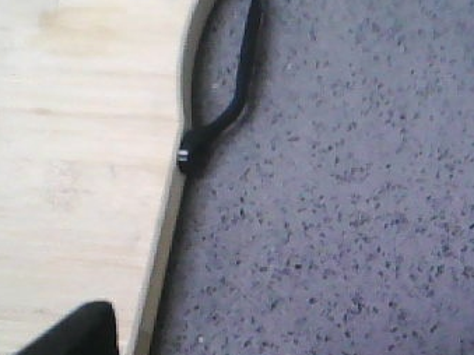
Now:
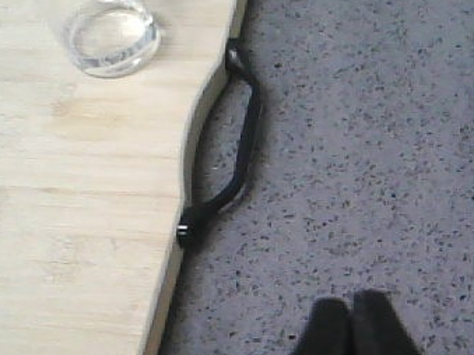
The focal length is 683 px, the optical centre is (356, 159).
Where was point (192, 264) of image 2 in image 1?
[194, 190]
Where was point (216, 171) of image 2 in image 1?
[216, 89]
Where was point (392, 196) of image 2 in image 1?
[401, 117]
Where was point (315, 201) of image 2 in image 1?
[320, 123]
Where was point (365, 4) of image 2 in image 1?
out of view
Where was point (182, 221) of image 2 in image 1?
[182, 146]
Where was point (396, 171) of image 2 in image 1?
[406, 90]
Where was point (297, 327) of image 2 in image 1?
[303, 256]
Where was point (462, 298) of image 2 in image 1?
[471, 227]
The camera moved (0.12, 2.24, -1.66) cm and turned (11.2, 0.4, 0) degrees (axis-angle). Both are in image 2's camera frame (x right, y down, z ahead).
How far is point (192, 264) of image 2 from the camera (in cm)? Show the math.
Same point in image 1: (194, 190)
Lens distortion: small
Without the rotation = (194, 190) rotated by (-11.2, -0.4, 0) degrees = (184, 327)
Parallax in y = 327 − 264 = 63 px
Pixels from centre = 327 − 159 = 168 px
Depth = (focal length × move down − pixels from centre × move ahead) ÷ parallax = (683 × 2.24 − 168 × (-1.66)) ÷ 63 = (1529.92 − (-278.88)) ÷ 63 = 1808.8 ÷ 63 = 28.7 cm
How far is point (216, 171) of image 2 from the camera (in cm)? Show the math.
Same point in image 1: (216, 89)
Lens distortion: small
Without the rotation = (216, 89) rotated by (-11.2, -0.4, 0) degrees = (211, 223)
Parallax in y = 223 − 171 = 52 px
Pixels from centre = 223 − 159 = 64 px
Depth = (focal length × move down − pixels from centre × move ahead) ÷ parallax = (683 × 2.24 − 64 × (-1.66)) ÷ 52 = (1529.92 − (-106.24)) ÷ 52 = 1636.16 ÷ 52 = 31.5 cm
